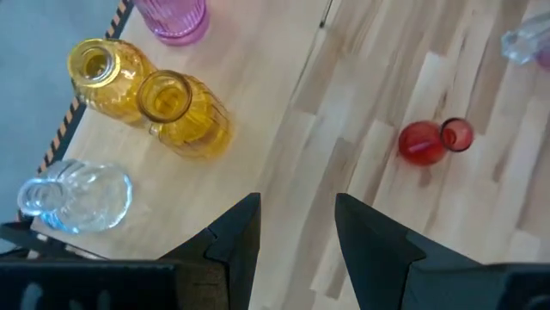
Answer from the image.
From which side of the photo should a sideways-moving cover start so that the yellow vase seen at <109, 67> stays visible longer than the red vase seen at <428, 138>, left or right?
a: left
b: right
b
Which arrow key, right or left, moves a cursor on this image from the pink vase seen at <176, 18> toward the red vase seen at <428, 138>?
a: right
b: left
a
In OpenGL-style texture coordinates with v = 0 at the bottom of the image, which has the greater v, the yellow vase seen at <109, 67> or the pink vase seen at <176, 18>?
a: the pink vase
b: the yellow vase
a
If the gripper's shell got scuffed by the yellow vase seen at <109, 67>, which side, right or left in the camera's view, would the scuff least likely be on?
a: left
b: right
b
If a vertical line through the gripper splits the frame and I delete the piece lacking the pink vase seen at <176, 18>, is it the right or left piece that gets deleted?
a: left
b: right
b
